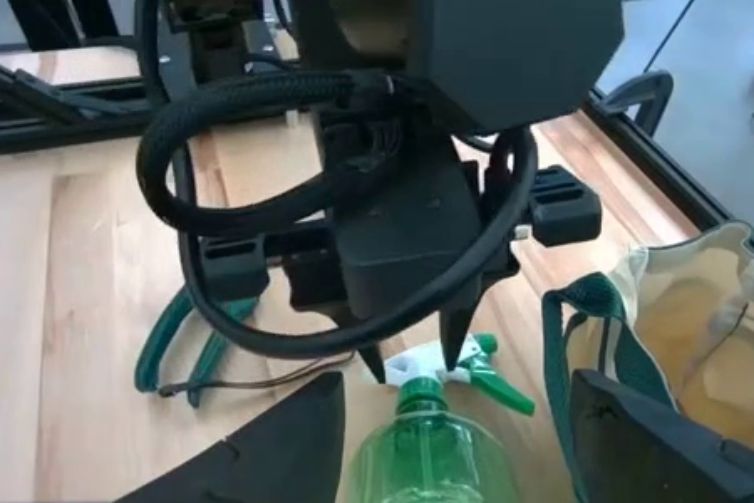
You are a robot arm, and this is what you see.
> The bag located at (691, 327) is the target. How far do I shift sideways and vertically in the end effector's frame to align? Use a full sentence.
Aligning the claw with the bag located at (691, 327) in the gripper's own frame takes 0.145 m to the right and 0.064 m down.
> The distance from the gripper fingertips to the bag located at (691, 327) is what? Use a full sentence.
The gap between the jaw tips and the bag is about 0.240 m.
